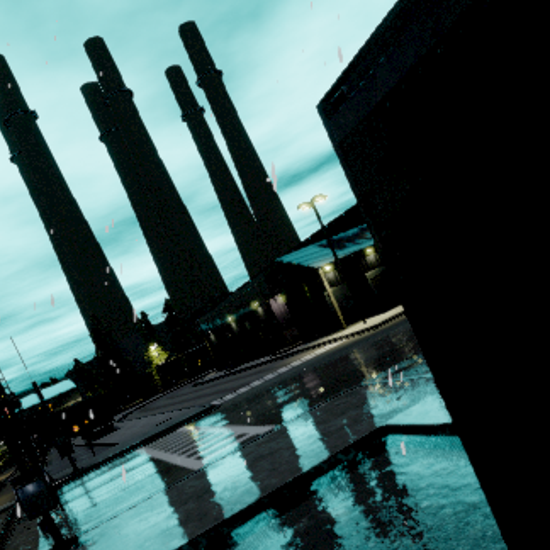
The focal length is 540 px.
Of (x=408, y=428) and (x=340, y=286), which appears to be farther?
(x=340, y=286)

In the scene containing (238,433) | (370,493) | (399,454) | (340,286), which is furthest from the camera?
(340,286)

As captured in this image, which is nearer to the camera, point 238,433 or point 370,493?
point 370,493

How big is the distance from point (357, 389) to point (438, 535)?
9.16 meters

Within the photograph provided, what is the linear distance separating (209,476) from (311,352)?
1095 inches

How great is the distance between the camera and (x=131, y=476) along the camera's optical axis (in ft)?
63.9

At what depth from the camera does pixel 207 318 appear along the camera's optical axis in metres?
71.7

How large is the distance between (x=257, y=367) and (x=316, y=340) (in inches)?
294

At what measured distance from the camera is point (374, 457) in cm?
996

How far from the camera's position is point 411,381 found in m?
13.1

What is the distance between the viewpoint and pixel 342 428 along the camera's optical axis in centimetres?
1136

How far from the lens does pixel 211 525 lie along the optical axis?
865 cm

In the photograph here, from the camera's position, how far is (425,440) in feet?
31.7

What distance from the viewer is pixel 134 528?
10.6 m

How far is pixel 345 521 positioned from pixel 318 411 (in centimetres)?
689

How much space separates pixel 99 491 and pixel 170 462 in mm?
3170

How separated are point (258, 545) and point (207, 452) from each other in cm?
960

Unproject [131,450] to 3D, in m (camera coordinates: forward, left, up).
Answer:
(27.36, 7.46, -9.33)

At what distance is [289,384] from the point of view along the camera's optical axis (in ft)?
85.5

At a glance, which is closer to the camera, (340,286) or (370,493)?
(370,493)

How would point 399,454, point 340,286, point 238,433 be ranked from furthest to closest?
point 340,286 > point 238,433 > point 399,454

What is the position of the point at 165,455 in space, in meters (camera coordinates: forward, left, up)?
(20.80, 4.35, -7.32)

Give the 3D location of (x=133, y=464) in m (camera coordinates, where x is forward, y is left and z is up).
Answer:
(22.51, 6.10, -8.29)
